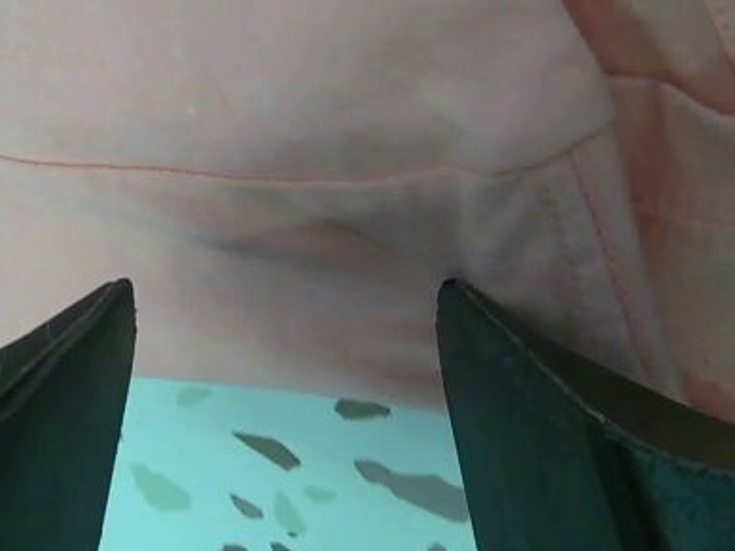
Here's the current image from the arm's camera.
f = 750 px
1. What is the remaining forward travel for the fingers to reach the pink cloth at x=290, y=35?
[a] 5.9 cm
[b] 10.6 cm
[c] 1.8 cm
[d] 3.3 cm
[d] 3.3 cm
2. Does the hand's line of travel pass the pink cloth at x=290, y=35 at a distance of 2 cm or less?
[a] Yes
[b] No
[b] No
